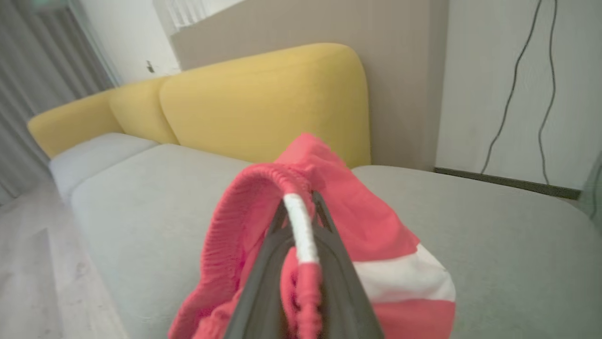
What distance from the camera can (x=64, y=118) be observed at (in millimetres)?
1817

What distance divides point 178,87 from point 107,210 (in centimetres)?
64.6

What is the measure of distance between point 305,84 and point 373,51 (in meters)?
0.304

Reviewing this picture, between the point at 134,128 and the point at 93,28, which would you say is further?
the point at 93,28

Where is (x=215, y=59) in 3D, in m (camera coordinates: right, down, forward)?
(-0.476, -0.673, 1.263)

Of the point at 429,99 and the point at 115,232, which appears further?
the point at 429,99

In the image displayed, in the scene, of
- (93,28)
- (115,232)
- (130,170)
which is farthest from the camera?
(93,28)

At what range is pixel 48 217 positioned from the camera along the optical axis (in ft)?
5.337

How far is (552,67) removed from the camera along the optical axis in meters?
0.684

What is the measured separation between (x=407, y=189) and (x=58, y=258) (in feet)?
5.831

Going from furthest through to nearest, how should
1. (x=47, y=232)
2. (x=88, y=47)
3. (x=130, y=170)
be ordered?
(x=88, y=47) → (x=47, y=232) → (x=130, y=170)

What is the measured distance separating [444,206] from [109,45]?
3021 mm

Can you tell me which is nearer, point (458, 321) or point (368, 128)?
point (458, 321)

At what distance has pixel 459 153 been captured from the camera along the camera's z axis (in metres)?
1.009

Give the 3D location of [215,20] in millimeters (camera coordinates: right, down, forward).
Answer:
(-420, -786, 1103)

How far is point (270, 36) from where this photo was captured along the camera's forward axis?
3.165ft

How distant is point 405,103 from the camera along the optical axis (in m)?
0.770

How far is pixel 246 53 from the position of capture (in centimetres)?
109.7

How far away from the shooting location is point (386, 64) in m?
0.741

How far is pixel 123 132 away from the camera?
210.3 cm

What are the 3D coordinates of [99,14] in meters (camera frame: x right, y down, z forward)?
(-1.766, -1.448, 1.883)

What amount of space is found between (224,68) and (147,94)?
0.789 metres

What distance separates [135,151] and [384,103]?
52.78 inches
